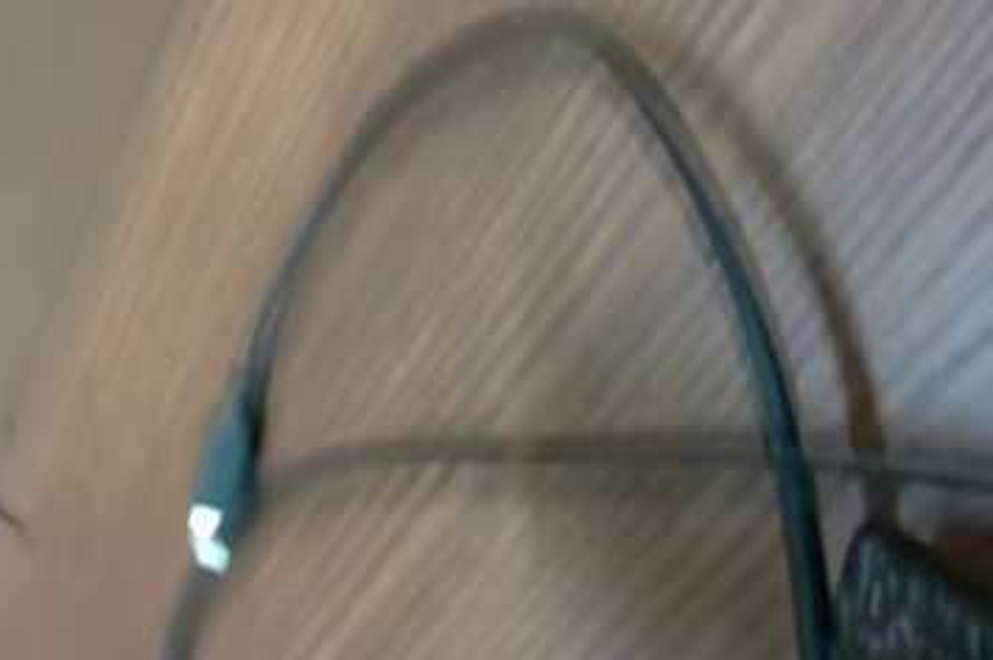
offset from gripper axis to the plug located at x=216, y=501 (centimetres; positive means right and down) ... (-4.6, 8.1)
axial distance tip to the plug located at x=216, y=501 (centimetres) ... 10.2
